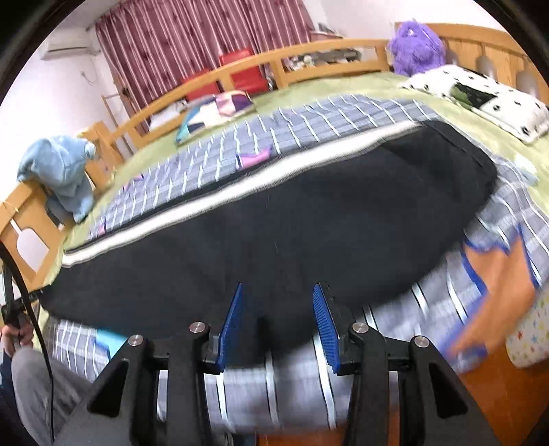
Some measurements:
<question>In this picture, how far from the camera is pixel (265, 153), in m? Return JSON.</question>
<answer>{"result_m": 0.39}</answer>
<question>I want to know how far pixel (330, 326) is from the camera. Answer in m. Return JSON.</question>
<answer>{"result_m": 0.08}</answer>
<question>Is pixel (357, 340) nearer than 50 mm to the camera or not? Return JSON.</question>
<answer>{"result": false}</answer>
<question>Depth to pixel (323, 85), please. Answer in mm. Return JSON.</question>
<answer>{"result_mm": 833}</answer>
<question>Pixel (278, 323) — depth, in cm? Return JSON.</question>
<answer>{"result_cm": 15}</answer>
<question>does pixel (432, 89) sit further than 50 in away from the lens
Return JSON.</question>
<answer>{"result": false}</answer>
